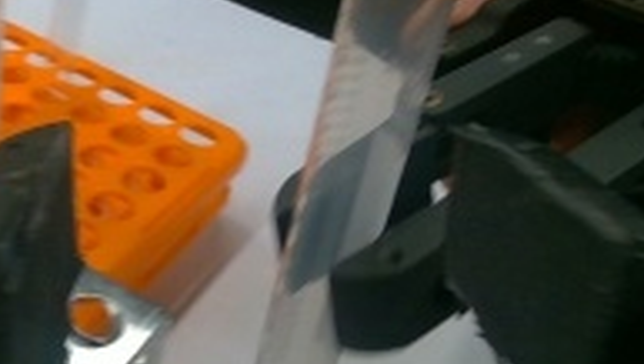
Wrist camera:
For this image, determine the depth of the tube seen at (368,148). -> 12.0 cm
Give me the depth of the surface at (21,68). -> 32.2 cm
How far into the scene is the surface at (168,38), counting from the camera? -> 48.4 cm
